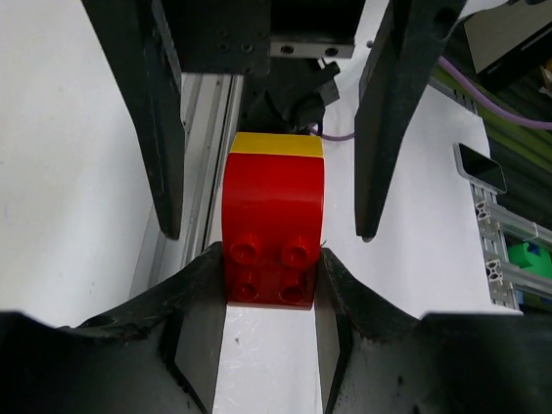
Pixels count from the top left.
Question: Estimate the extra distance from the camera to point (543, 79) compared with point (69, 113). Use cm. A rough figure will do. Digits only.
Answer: 361

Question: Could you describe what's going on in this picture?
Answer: A black gripper holds a small stack of toy bricks, red with a yellow layer at one end, above a white surface. Another pair of dark gripper fingers reaches in from the top, on either side of the stack. Metal rails, a purple cable and a phone-like device can be seen in the background.

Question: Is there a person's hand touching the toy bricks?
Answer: No, only a black gripper is holding them.

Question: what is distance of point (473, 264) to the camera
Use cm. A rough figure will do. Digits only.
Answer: 66

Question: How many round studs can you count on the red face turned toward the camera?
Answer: There are four round studs.

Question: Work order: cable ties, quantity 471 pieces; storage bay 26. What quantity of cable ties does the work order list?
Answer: 471 pieces

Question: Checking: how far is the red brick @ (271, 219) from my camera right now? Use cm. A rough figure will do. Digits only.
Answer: 12

